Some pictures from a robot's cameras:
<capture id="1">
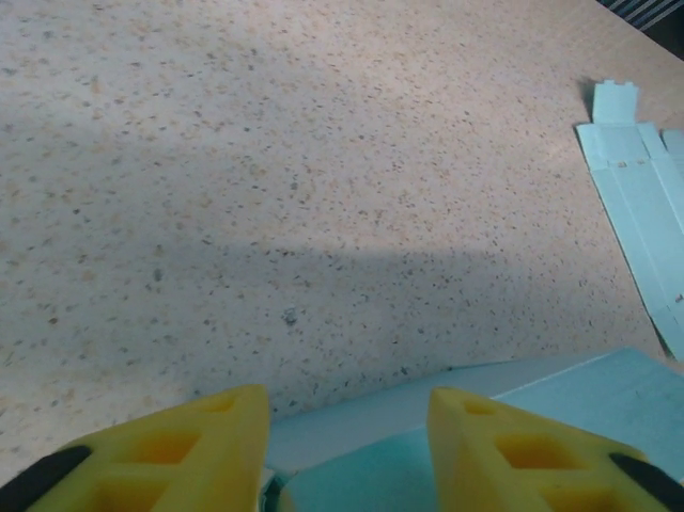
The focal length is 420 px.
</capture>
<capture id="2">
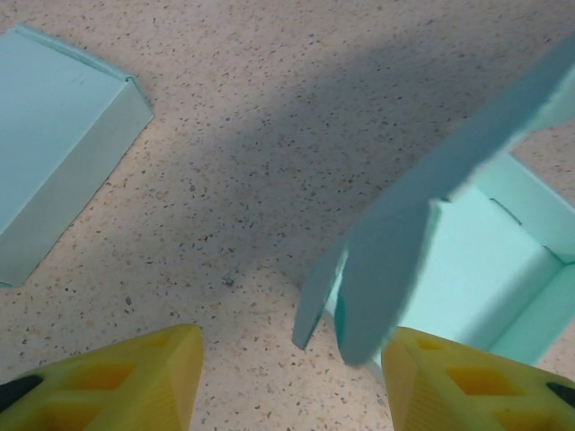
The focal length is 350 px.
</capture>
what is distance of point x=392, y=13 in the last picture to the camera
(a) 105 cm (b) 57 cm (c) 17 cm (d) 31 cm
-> d
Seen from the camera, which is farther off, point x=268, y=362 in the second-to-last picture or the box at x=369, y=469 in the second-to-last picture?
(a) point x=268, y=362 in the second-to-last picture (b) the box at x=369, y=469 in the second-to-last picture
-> a
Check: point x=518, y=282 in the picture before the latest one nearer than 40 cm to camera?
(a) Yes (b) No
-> a
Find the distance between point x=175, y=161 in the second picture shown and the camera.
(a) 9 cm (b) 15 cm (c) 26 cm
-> c
